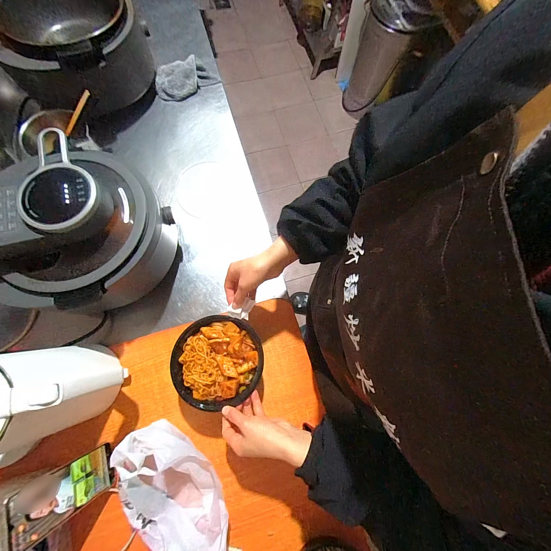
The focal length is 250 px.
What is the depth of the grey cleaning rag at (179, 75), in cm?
73.1
